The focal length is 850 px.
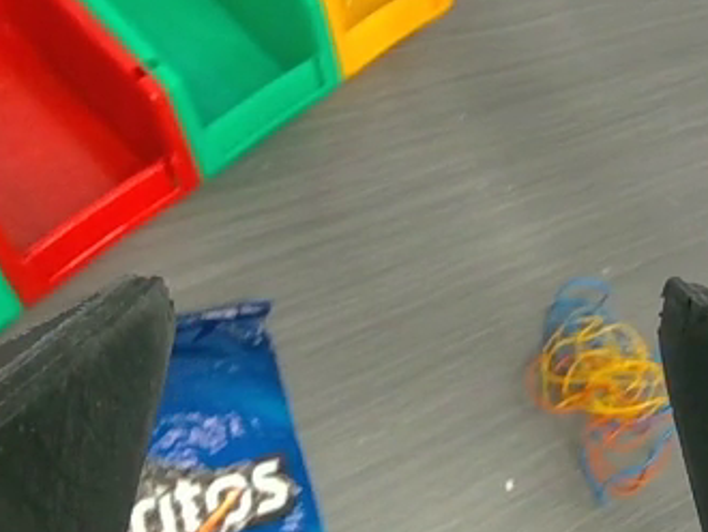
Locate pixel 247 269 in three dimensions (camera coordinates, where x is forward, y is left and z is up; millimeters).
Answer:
(525, 64, -1)

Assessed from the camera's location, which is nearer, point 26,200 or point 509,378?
point 26,200

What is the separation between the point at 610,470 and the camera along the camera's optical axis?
21.17 inches

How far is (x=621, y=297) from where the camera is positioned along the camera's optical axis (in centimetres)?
58.9

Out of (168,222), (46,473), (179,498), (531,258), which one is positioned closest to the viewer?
(46,473)

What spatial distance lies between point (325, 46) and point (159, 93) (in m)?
0.12

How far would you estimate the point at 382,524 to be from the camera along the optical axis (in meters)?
0.49

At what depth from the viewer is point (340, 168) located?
0.57 m

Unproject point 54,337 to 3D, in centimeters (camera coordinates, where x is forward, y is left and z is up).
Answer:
(11.3, 3.8, -0.9)

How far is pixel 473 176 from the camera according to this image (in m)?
0.59

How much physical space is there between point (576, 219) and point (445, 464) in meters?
0.21

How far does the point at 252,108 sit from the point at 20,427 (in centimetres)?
43.3

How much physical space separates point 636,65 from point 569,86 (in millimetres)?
76

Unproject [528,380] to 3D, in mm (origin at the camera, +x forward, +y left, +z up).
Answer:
(546, -114, -74)

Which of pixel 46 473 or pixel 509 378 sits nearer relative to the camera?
pixel 46 473

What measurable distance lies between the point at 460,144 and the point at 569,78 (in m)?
0.13

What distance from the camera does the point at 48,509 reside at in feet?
0.35

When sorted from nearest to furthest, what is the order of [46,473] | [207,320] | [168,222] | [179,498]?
1. [46,473]
2. [179,498]
3. [207,320]
4. [168,222]

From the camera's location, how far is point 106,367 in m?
0.12

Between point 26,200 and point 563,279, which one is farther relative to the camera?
point 563,279

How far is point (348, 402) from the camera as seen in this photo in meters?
0.51

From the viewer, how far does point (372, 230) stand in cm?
55.6

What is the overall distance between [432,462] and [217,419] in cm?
13.4
